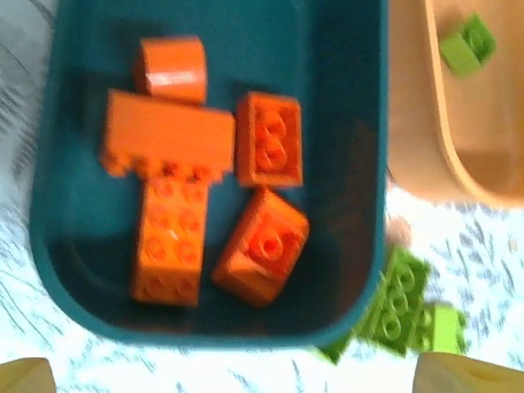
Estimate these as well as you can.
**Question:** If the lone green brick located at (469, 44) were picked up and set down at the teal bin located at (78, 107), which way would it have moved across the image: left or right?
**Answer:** left

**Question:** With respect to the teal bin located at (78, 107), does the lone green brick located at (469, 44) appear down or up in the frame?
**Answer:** up

